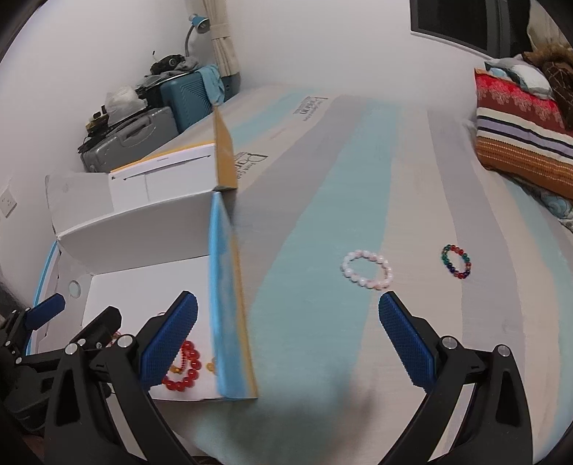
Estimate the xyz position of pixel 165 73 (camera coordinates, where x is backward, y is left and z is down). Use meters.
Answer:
(-0.793, 0.607, -0.793)

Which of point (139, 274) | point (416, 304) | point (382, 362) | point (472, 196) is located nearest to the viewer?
point (382, 362)

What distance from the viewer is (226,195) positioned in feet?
1.55

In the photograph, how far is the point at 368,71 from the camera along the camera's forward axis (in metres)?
0.85

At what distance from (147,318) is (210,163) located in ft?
1.15

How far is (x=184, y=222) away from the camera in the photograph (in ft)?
0.96

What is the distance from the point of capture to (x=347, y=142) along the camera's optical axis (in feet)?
2.10

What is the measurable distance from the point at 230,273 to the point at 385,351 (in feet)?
0.69

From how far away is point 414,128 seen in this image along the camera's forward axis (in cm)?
70.7

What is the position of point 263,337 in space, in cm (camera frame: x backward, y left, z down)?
(-25.7, 2.8, 13.0)

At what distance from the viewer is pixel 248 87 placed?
115.7 cm

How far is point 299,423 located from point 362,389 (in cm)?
8.1

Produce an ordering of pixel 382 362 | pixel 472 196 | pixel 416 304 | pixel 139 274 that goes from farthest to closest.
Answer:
1. pixel 472 196
2. pixel 139 274
3. pixel 416 304
4. pixel 382 362

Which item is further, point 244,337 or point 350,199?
point 350,199

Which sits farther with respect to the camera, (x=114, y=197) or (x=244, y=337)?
(x=114, y=197)

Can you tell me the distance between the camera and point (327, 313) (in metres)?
0.27

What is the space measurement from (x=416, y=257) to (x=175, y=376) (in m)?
0.39

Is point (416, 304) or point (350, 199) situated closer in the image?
point (416, 304)

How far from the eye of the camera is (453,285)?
0.27 metres

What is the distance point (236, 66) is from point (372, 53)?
29.44 inches

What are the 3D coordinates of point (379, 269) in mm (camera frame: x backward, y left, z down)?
(-308, -136, 54)

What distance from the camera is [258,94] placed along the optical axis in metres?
1.01

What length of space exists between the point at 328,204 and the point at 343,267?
15.6cm
